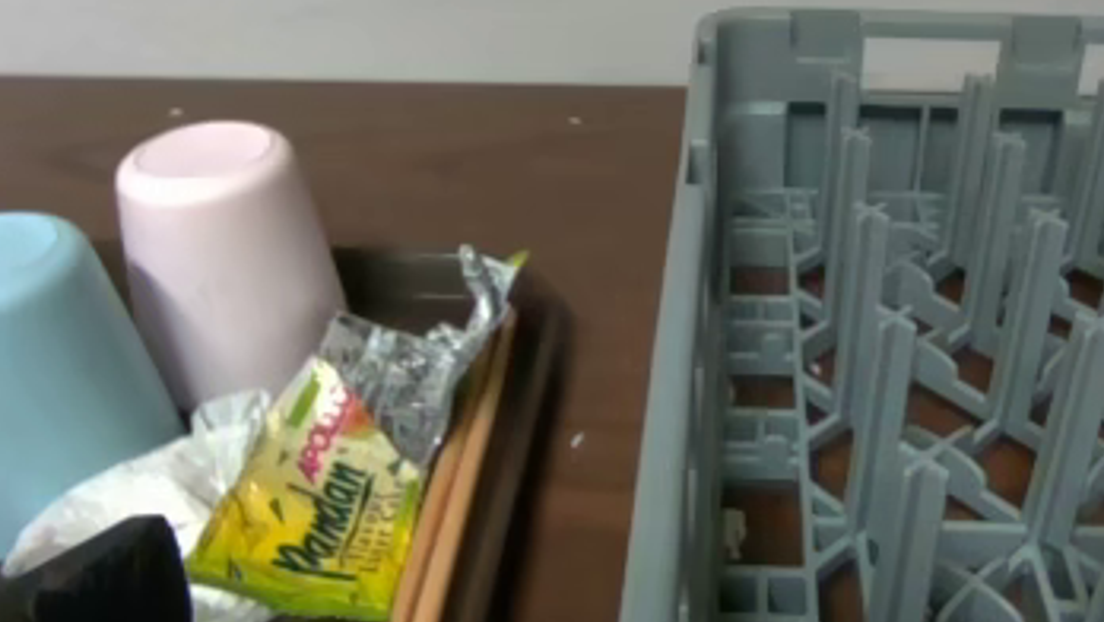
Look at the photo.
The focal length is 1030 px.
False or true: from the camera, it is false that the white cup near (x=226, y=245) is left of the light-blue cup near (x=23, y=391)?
true
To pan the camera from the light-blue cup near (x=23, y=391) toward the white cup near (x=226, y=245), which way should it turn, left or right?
right
